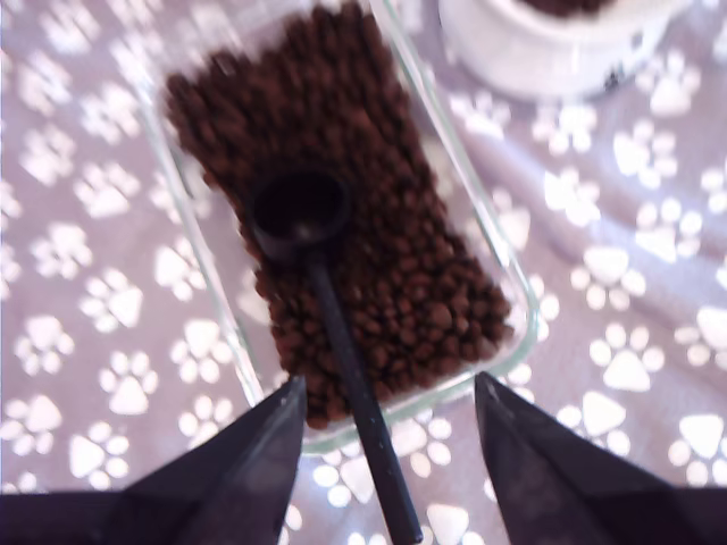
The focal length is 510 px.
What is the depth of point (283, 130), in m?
0.238
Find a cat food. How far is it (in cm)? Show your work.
Position in the image: (386, 274)
Edge pixels: (260, 48), (420, 389)
Span in pixels = sqrt((420 - 260)**2 + (389 - 48)**2) = 377 px
Real span ~ 16.9 cm
Depth = focal length * real span / span in pixels = 510 * 16.9 / 377 = 22.9 cm
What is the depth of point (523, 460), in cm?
9.8
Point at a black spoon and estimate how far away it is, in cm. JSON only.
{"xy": [299, 211], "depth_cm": 24.1}
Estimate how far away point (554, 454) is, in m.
0.088
